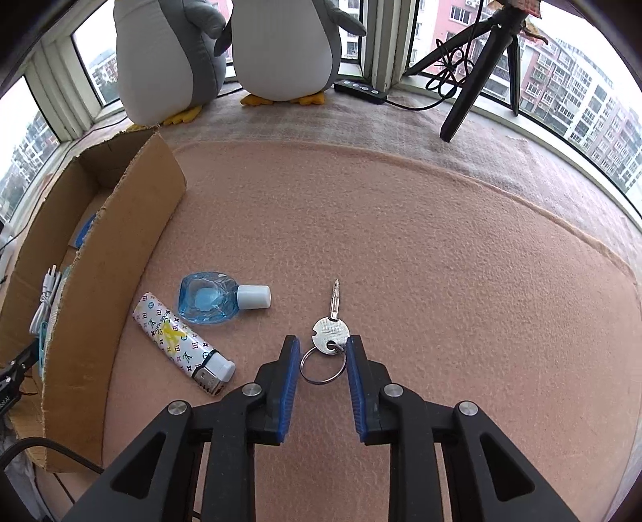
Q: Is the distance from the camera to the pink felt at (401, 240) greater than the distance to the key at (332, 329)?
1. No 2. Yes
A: 2
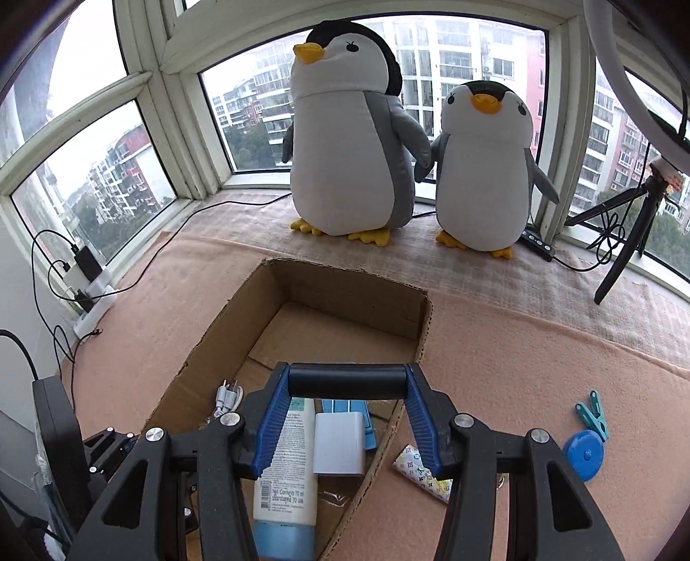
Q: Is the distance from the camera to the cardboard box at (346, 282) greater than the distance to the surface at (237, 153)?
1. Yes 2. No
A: 2
